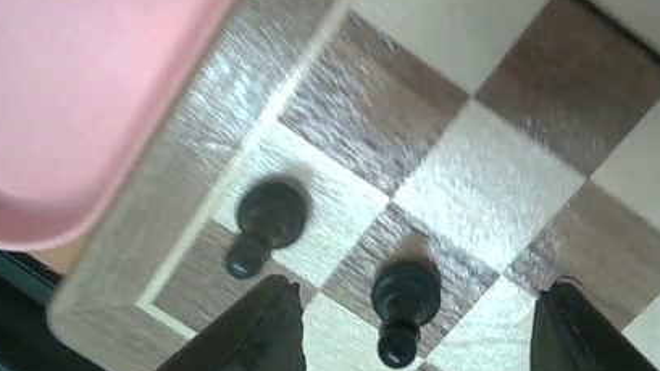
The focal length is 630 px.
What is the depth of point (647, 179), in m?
0.133
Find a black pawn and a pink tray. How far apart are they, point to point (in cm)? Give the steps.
Black pawn: at (405, 291), depth ~ 13.9 cm
Pink tray: at (44, 65), depth ~ 16.2 cm
Offset across the image ~ 10.7 cm
Depth offset = 16.2 - 13.9 = 2.3 cm
Straight-line distance = sqrt(offset across the image**2 + depth offset**2) = sqrt(10.7**2 + 2.3**2) = 10.9 cm
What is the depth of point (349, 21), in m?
0.130
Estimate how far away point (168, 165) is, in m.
0.143
